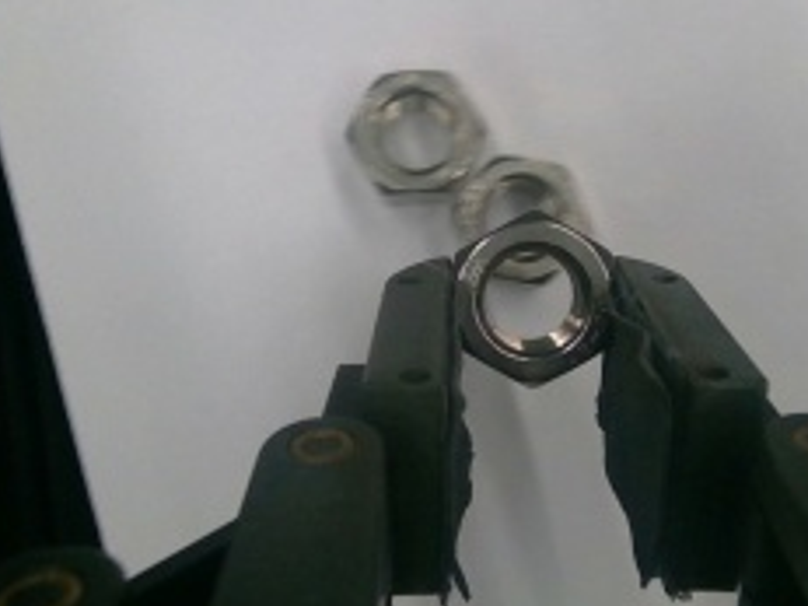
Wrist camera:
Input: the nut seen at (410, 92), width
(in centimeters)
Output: 2.0 cm
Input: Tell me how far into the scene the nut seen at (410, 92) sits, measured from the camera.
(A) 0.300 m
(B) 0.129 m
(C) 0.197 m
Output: (B) 0.129 m
